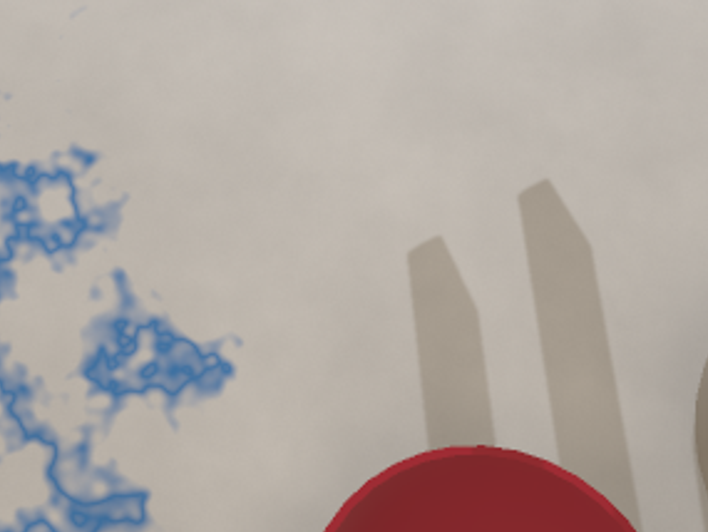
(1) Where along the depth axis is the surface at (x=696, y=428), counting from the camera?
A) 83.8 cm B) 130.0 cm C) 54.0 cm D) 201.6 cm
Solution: C)
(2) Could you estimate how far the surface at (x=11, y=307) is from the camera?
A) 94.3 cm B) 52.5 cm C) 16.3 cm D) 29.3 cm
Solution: B)
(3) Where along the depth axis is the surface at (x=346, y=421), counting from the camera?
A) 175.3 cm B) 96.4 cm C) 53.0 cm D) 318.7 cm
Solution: C)
